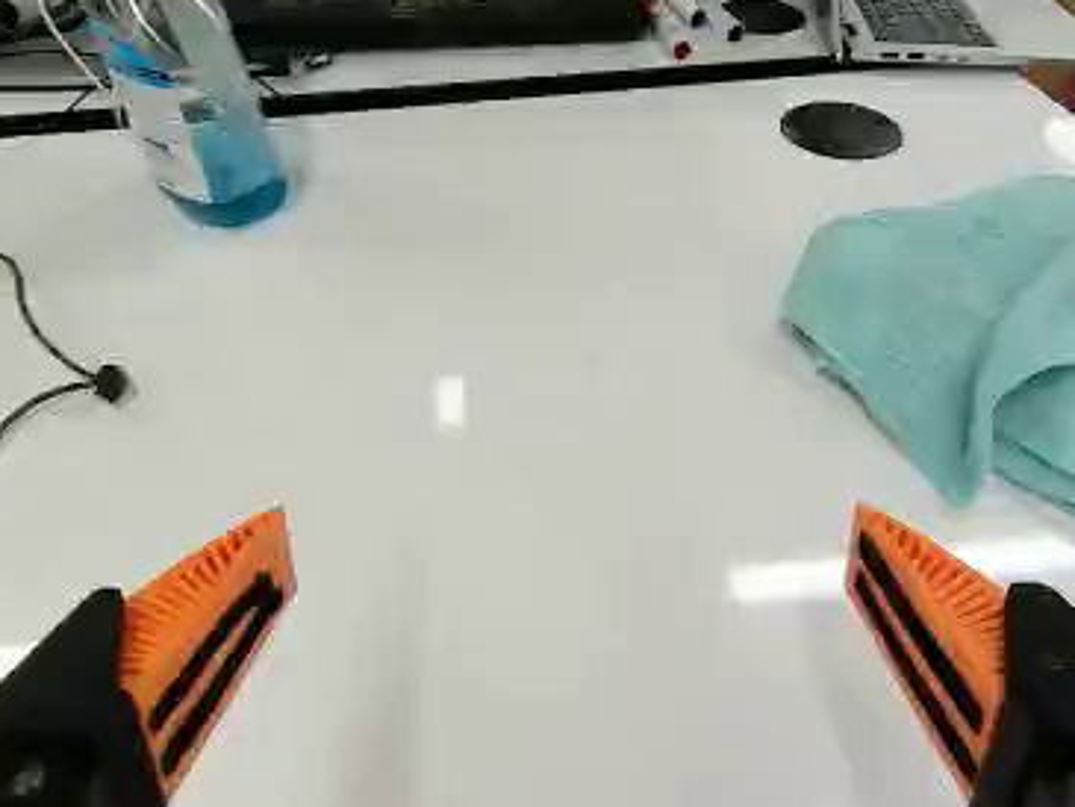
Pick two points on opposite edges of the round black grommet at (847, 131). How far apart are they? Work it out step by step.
Actual span ≈ 9.0 cm
Endpoints: (781, 131), (899, 131)
Apparent span = 899 - 781 = 118 px
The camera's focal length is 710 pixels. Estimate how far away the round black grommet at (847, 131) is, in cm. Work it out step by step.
Distance from the camera = focal length · actual span / apparent span = 710 · 9.0 / 118 = 54.2 cm
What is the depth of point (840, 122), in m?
0.547
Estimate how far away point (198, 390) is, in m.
0.357
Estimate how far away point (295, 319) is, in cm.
39.6
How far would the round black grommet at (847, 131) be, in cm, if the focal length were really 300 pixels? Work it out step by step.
Distance from the camera = focal length · actual span / apparent span = 300 · 9.0 / 118 = 22.9 cm
